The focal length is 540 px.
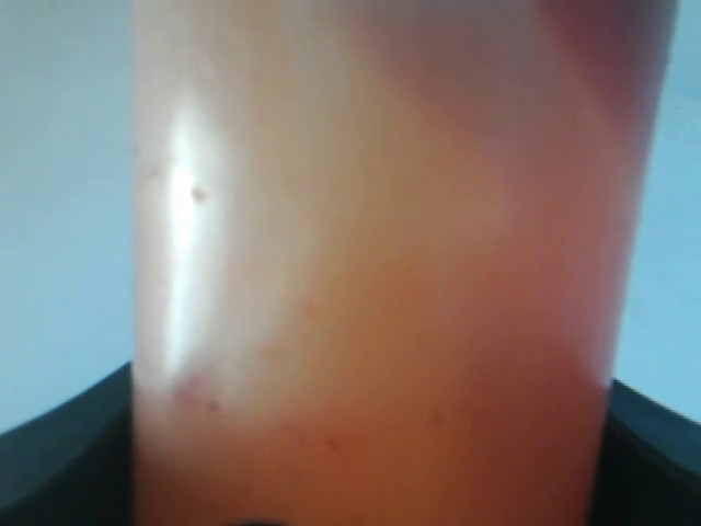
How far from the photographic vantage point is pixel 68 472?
0.067 metres

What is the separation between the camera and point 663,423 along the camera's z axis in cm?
7.9

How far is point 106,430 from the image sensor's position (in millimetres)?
75

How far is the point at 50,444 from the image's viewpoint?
0.233ft

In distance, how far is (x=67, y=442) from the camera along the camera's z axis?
0.072 meters
